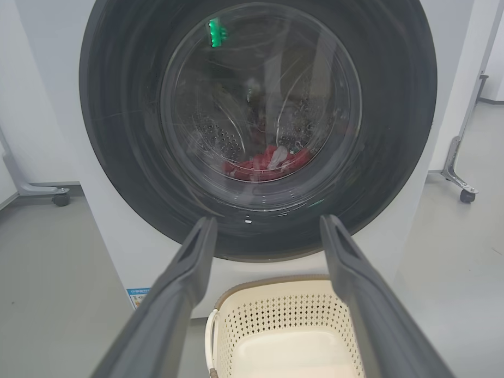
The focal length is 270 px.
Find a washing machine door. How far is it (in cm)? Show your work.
Position in the image: (122, 148)
Opposite edges: (85, 124), (431, 124)
Size in pixels = 431 - 85 = 346 px
Physical size: about 44.2 cm
Depth = focal length * physical size / size in pixels = 270 * 44.2 / 346 = 34.5 cm
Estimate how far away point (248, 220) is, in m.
0.423
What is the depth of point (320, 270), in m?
0.518
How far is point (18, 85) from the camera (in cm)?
79.0
